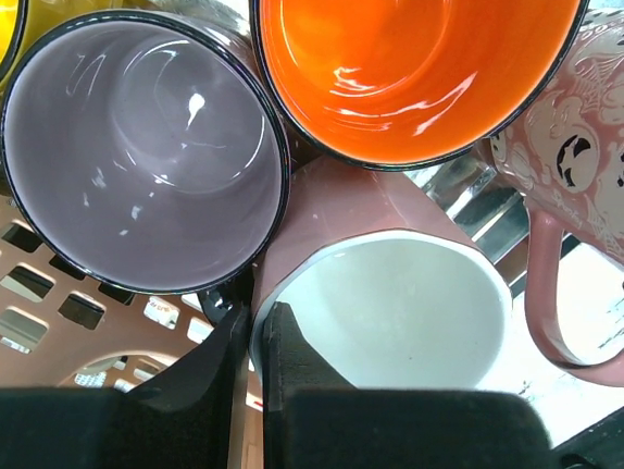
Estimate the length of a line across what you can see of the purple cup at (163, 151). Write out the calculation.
True size: about 8.6 cm
Opposite edges: (1, 151), (287, 151)
Size in pixels = 287 - 1 = 286 px
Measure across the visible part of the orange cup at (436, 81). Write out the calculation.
True size: about 7.8 cm
Opposite edges: (266, 81), (547, 81)
Size in pixels = 547 - 266 = 281 px
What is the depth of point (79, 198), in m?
0.155
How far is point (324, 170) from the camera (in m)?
0.178
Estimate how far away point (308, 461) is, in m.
0.030
